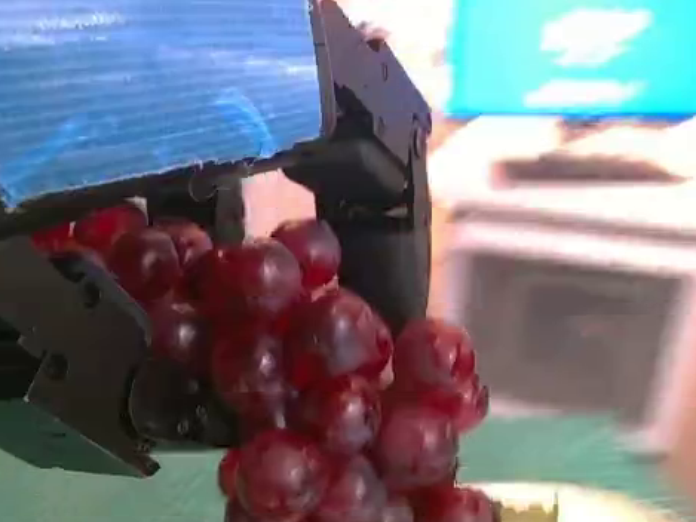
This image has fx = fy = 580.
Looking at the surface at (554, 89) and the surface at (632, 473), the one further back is the surface at (554, 89).
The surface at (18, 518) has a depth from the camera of 0.4 meters.
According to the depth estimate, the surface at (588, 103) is 1.2 meters from the camera.
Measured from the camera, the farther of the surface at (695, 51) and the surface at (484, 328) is the surface at (484, 328).
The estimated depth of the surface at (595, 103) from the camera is 1.2 meters.
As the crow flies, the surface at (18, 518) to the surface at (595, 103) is 1.2 meters.
